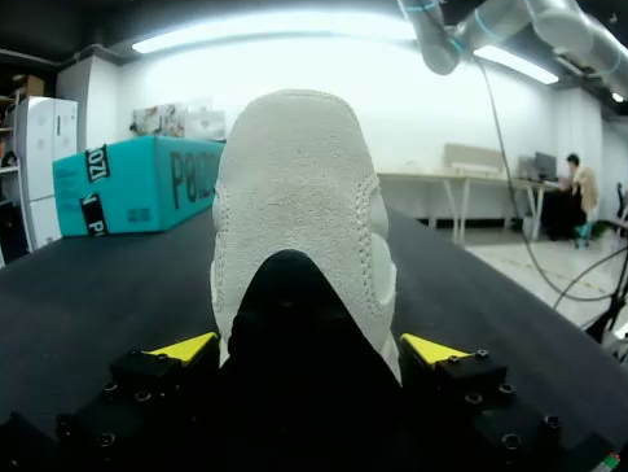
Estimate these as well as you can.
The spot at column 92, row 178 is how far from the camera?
355mm
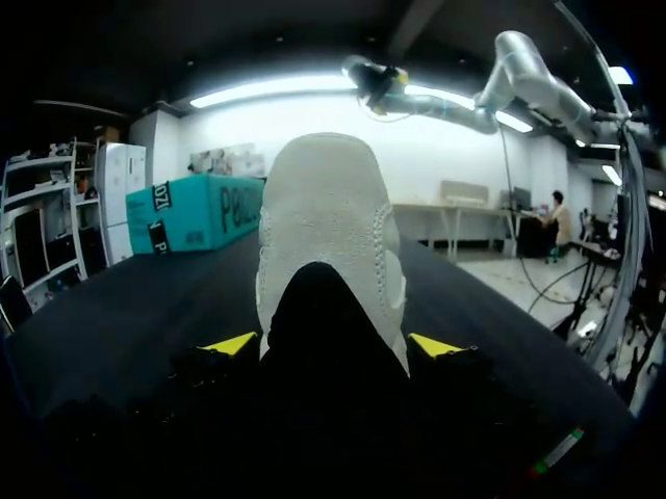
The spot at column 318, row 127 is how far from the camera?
2766mm
